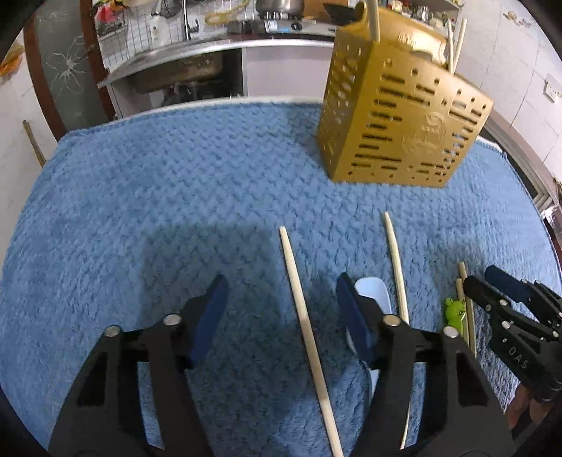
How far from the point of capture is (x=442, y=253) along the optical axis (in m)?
0.156

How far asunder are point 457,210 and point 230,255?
0.802 ft

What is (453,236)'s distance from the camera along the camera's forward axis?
0.549 feet

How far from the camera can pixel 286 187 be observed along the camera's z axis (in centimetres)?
18.4

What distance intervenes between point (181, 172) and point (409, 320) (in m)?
0.232

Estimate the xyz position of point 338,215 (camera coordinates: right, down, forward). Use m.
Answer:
(0.047, -0.007, 0.171)

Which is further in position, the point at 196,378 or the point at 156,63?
the point at 156,63

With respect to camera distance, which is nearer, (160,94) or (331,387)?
(331,387)

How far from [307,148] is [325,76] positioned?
1006mm

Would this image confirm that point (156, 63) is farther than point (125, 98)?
No

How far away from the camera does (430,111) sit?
12.5 cm

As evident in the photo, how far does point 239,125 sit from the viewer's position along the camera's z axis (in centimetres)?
23.7

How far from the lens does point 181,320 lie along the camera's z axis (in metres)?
0.073

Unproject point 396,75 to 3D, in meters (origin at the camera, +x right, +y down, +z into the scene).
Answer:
(0.077, -0.099, 0.104)

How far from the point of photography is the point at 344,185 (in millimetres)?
191

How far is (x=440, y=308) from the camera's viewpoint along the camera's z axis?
0.422 feet

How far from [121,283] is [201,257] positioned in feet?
0.231
